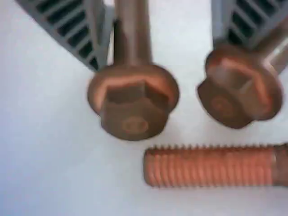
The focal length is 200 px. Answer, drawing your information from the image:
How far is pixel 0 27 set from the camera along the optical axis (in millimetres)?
122
